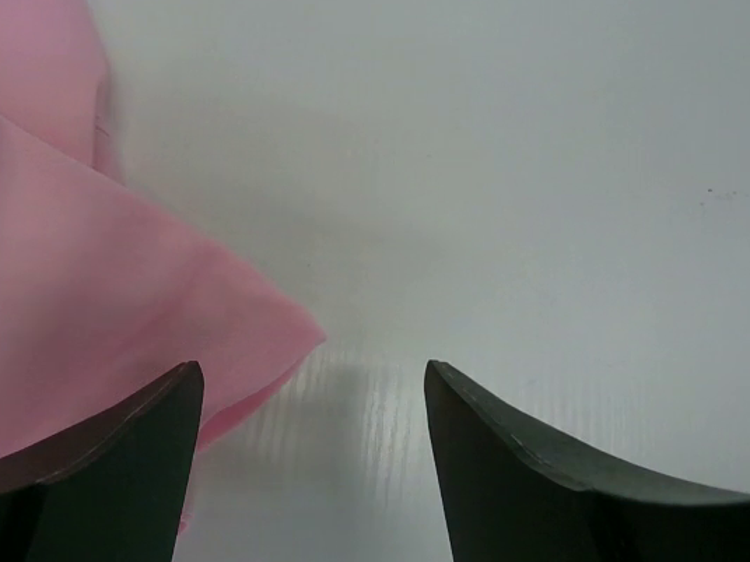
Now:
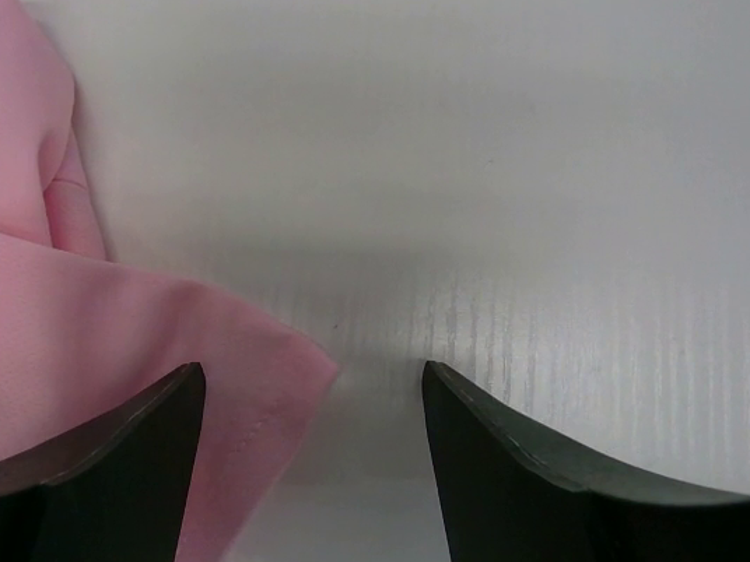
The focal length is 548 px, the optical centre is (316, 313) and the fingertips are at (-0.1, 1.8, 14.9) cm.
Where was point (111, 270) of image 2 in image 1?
[145, 209]
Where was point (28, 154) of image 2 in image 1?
[90, 94]
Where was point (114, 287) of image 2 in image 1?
[146, 225]
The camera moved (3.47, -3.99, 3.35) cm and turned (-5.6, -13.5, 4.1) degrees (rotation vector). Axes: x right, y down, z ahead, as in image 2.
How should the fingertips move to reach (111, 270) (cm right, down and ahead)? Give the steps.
In image 1: (145, 209)
Lens distortion: small
Without the rotation = (145, 209) rotated by (5.6, 13.5, -4.1) degrees = (268, 166)
Disparity in x = 268 - 111 = 157 px
Pixels from centre = 268 - 316 = -48 px
Depth = (focal length · move right - pixels from centre · move ahead) / disparity = (548 · 3.47 - (-48) · 3.35) / 157 = (1901.56 - (-160.8)) / 157 = 2062.36 / 157 = 13.1 cm
Right of the camera = (x - centre x) · depth / focal length = (111 - 316) · 13.1 / 548 = -4.9 cm
Down from the camera = (y - centre y) · depth / focal length = (270 - 313) · 13.1 / 548 = -1.0 cm
From the fingertips = (right, down, depth) - fingertips = (-4.9, -1.0, 13.1) - (-0.1, 1.8, 14.9) = (-4.8, -2.8, -1.8) cm
Between the fingers? no
